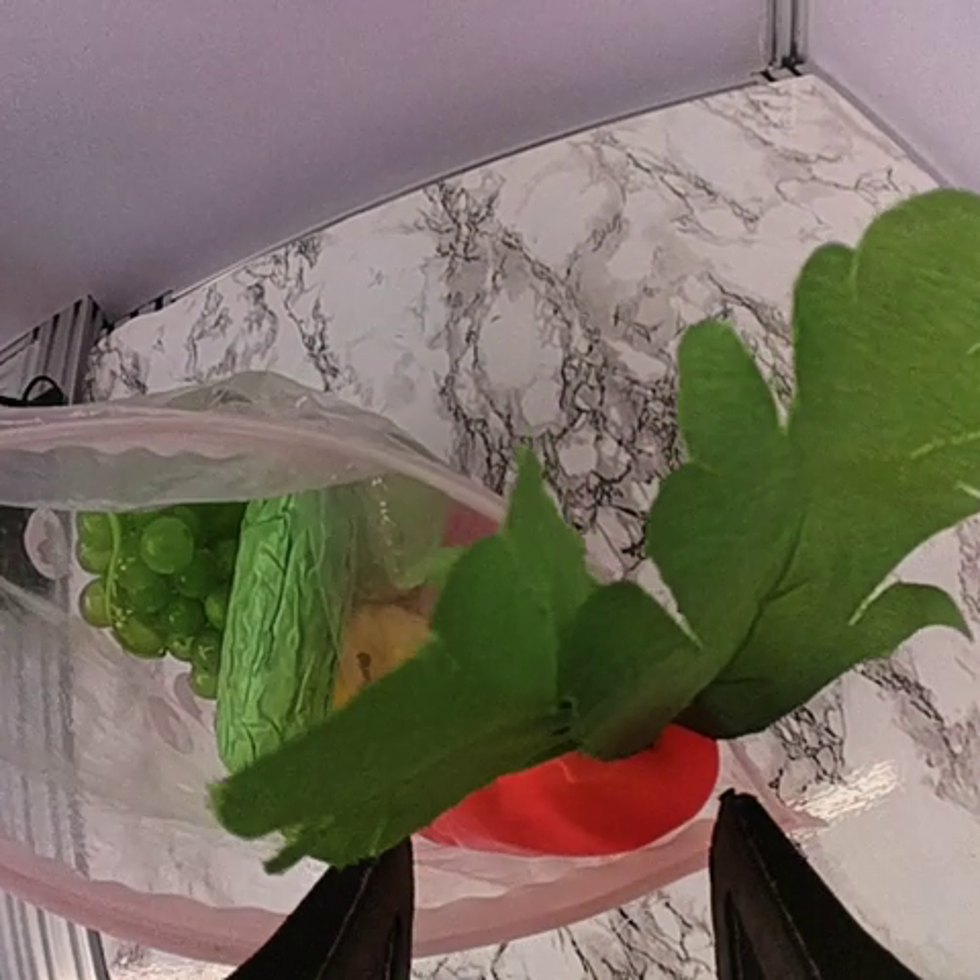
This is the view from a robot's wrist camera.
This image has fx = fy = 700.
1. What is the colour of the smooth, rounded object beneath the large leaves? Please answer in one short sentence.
The smooth, rounded object is red.
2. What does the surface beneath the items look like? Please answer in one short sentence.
The surface is white with a dark-veined marble pattern.
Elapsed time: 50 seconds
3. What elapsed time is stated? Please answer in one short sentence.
The stated elapsed time is 50 seconds.
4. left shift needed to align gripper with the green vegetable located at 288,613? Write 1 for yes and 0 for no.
1
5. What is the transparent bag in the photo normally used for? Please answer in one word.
Storage
